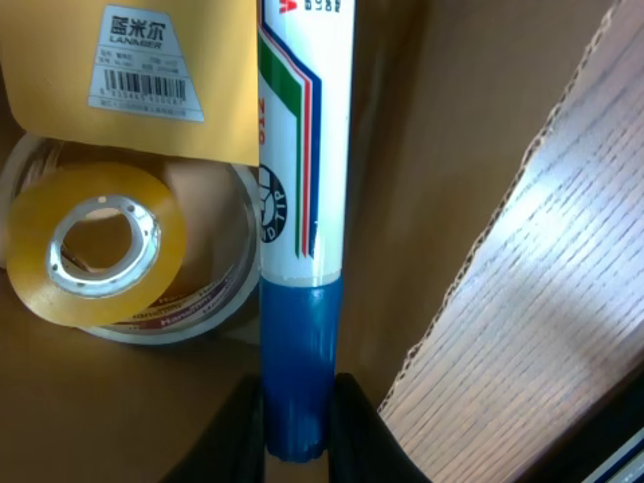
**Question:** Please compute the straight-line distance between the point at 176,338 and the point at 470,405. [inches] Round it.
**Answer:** 6

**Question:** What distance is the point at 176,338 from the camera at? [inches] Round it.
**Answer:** 7

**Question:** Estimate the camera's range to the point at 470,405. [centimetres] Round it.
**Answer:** 23

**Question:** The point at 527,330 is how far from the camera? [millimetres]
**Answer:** 215

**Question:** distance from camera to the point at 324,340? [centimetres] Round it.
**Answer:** 8

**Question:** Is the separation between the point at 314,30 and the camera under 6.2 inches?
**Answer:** Yes.

